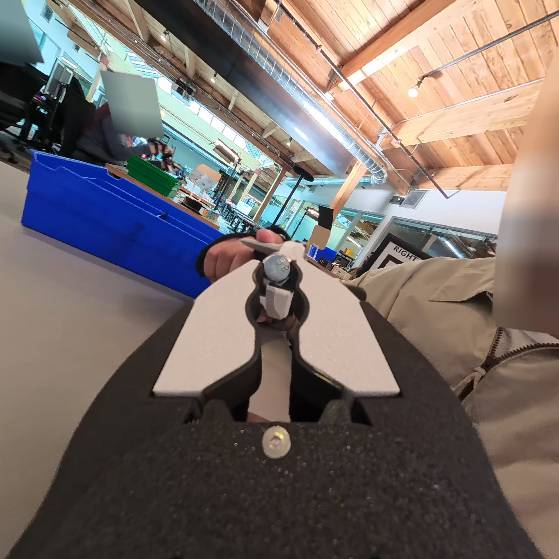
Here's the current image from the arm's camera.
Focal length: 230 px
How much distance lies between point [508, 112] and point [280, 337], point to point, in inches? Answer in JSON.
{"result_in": 142.7}
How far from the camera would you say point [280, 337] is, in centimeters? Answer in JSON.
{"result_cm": 47.6}
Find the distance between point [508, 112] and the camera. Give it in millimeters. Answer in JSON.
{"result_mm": 2455}
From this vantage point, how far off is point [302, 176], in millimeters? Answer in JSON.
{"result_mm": 3816}
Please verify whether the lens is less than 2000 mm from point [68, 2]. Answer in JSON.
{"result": false}
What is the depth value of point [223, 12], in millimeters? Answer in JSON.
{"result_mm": 2745}
